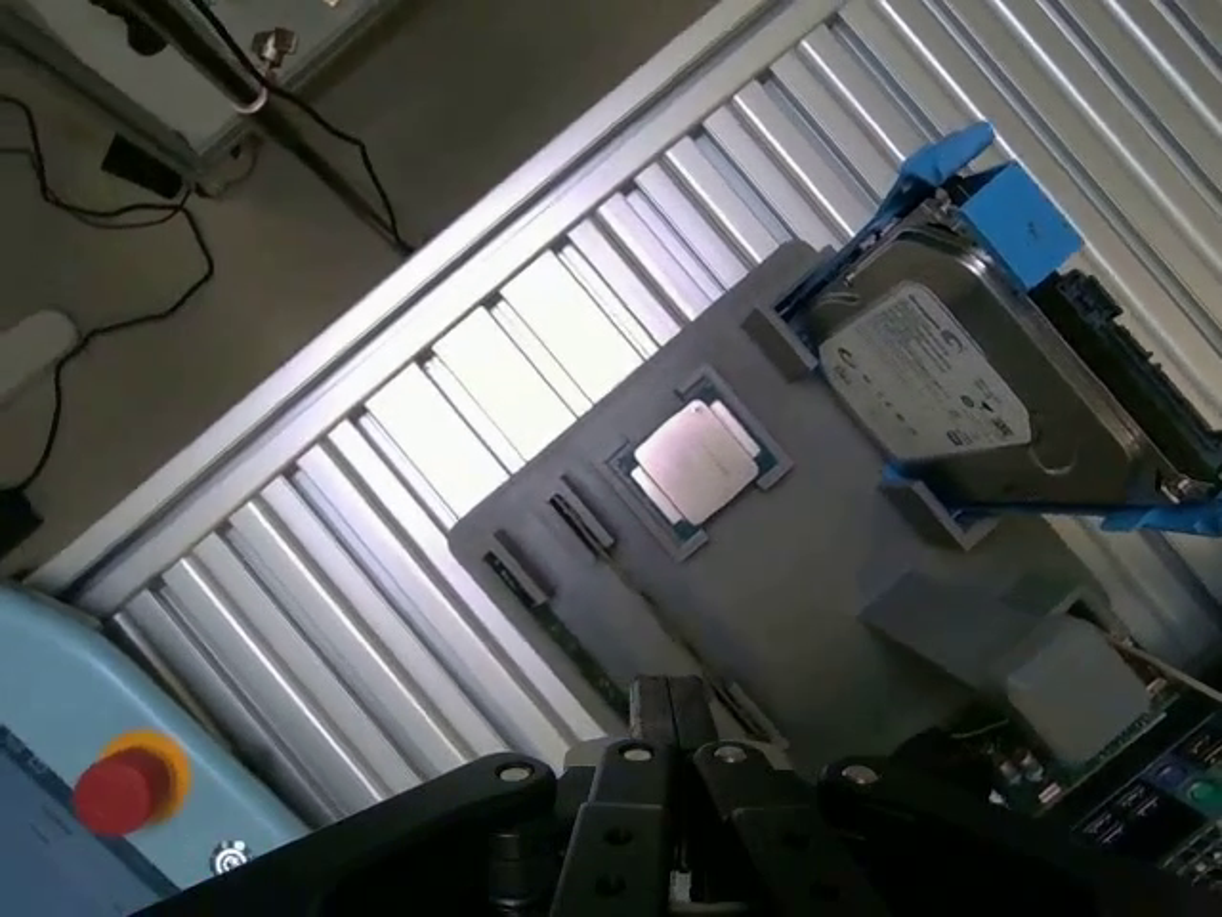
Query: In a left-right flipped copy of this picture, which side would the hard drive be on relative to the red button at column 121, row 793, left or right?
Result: left
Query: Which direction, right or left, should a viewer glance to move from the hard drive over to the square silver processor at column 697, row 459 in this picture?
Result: left
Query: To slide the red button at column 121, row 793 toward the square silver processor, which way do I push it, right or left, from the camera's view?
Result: right
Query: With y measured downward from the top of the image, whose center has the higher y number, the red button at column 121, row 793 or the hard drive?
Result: the red button
